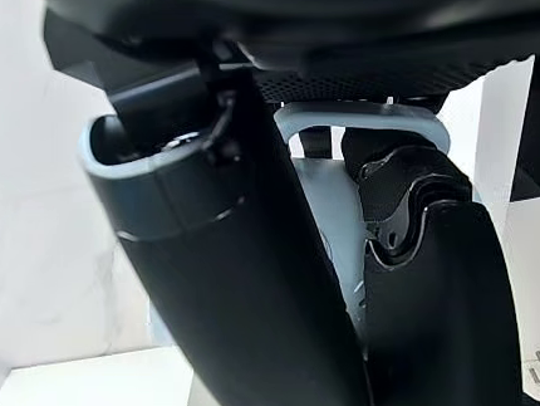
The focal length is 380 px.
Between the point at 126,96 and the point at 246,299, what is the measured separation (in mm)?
39

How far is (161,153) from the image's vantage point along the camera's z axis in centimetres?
6.1

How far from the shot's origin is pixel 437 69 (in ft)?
0.196

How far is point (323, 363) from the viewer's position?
8.1 centimetres

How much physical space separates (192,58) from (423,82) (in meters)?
0.040

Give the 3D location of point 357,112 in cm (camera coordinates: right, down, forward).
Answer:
(2.1, -2.2, 8.9)

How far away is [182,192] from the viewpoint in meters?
0.061

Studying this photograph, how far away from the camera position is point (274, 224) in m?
0.069

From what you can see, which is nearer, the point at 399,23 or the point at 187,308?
the point at 399,23

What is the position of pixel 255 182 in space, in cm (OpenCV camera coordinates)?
(-0.2, -0.3, 6.5)

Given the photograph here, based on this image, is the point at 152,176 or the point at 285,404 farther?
the point at 285,404

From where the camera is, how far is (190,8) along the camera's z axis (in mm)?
50

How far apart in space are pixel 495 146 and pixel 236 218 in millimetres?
354

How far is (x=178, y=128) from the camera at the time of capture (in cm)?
6.3

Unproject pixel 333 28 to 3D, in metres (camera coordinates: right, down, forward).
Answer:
(0.009, -0.024, 0.052)

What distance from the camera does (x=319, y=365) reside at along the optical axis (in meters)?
0.080

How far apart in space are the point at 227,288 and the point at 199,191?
19mm

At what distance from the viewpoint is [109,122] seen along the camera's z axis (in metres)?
0.065

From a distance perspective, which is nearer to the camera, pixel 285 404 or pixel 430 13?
pixel 430 13

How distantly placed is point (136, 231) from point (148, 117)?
19mm
